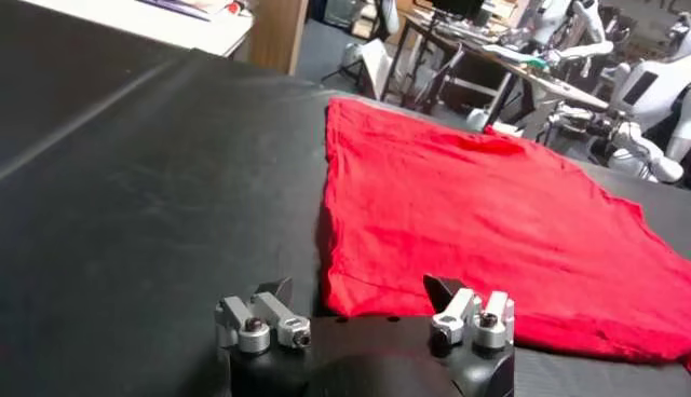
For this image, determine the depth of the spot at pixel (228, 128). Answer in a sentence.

The z-distance from the camera to the spot at pixel (228, 128) is 406 millimetres.

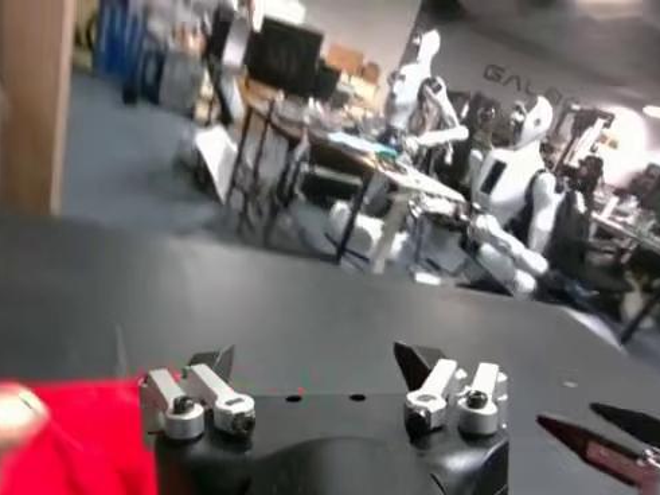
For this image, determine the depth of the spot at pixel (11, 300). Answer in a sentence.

The z-distance from the camera to the spot at pixel (11, 300) is 384 millimetres.

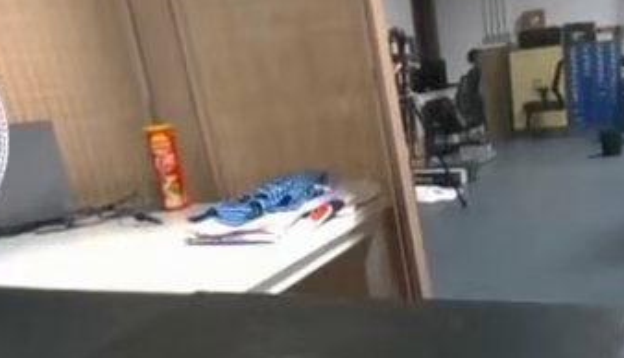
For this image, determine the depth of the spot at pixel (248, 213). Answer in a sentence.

The z-distance from the camera to the spot at pixel (248, 213) is 1162 millimetres.

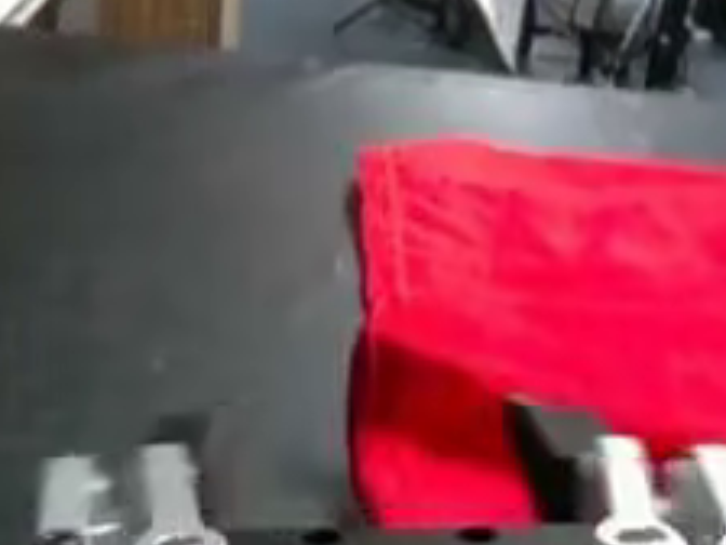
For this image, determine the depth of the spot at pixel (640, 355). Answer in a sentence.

The z-distance from the camera to the spot at pixel (640, 355) is 338 millimetres.

